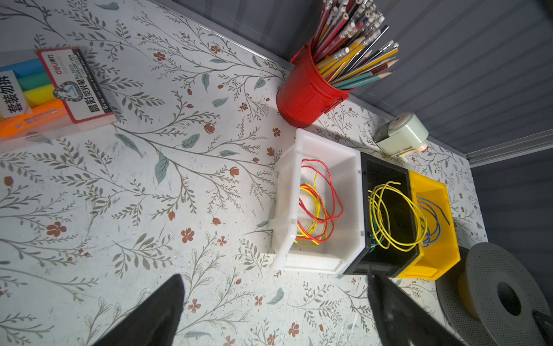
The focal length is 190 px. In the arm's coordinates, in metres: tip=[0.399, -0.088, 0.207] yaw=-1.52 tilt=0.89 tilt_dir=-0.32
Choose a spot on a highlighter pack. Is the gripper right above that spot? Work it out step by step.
Highlighter pack: at (52, 99)
Spot straight below the gripper: (215, 261)
Offset right in the image ≈ -0.197 m
Offset up in the image ≈ 0.164 m
Image right, in the arm's axes = (cos(yaw), sin(yaw)) = (cos(-1.52), sin(-1.52)) = (0.051, -0.999)
Image up, in the arm's axes = (-sin(yaw), cos(yaw)) = (0.999, 0.051)
Move = offset right × image right + offset up × image up = -0.197 × (0.051, -0.999) + 0.164 × (0.999, 0.051) = (0.154, 0.205) m
Goal = tip + move = (0.399, -0.088) + (0.154, 0.205) = (0.553, 0.117) m
Length of the move = √(0.154² + 0.205²) = 0.256 m
Lined up (within 0.02 m)? 0.256 ≥ 0.02, so no
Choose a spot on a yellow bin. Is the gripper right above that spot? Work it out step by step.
Yellow bin: at (440, 257)
Spot straight below the gripper: (215, 261)
Offset right in the image ≈ 0.425 m
Offset up in the image ≈ -0.002 m
Image right, in the arm's axes = (cos(yaw), sin(yaw)) = (cos(-1.52), sin(-1.52)) = (0.051, -0.999)
Image up, in the arm's axes = (-sin(yaw), cos(yaw)) = (0.999, 0.051)
Move = offset right × image right + offset up × image up = 0.425 × (0.051, -0.999) + (-0.002) × (0.999, 0.051) = (0.020, -0.425) m
Goal = tip + move = (0.399, -0.088) + (0.020, -0.425) = (0.419, -0.513) m
Length of the move = √(0.020² + (-0.425)²) = 0.425 m
Lined up (within 0.02 m)? 0.425 ≥ 0.02, so no
